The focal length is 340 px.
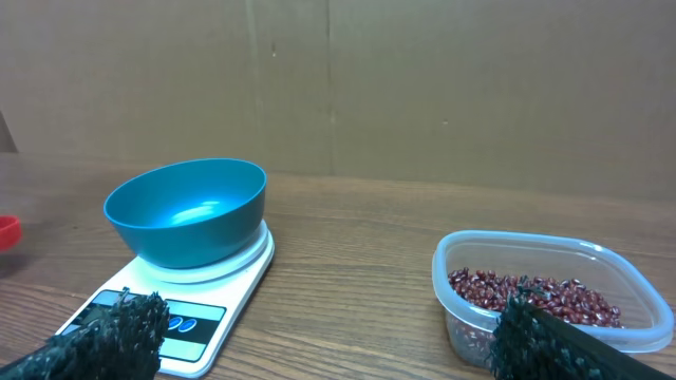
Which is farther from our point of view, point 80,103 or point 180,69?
point 80,103

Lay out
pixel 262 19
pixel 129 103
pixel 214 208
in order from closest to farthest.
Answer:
pixel 214 208
pixel 262 19
pixel 129 103

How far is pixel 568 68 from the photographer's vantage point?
19.19 inches

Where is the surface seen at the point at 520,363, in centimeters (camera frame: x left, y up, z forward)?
(-4.7, -4.5, 8.7)

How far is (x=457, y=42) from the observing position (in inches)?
20.04

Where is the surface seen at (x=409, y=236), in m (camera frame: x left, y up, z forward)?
(-0.099, -0.066, 0.461)

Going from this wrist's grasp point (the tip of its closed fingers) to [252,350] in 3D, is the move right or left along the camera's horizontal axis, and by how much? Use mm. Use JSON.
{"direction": "left", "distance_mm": 73}

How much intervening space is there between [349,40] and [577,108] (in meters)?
0.359

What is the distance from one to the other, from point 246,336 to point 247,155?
1.393ft

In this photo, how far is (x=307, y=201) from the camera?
0.564 m

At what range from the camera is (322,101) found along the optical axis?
0.597 meters

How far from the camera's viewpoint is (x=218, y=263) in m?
0.354

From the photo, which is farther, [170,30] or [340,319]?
[170,30]

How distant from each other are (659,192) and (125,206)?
2.451 ft

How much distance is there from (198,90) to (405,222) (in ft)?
1.497

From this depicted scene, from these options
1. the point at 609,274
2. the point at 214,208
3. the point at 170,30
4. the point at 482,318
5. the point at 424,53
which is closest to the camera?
the point at 482,318

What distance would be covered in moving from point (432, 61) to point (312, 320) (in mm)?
415

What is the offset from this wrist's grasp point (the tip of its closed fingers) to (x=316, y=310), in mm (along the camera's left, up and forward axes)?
(19, -89, 249)

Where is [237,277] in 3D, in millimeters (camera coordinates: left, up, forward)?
(103, -93, 358)

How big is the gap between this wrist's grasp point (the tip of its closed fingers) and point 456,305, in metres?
0.187

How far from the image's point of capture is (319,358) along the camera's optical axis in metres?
0.295

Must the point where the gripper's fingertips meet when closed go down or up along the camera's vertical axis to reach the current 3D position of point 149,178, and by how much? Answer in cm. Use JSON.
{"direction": "up", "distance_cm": 4.6}

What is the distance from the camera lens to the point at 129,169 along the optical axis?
0.722 metres

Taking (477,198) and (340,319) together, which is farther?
(477,198)

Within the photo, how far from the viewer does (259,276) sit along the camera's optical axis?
0.372m

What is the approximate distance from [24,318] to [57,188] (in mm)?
383

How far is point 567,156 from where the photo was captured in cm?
53.7
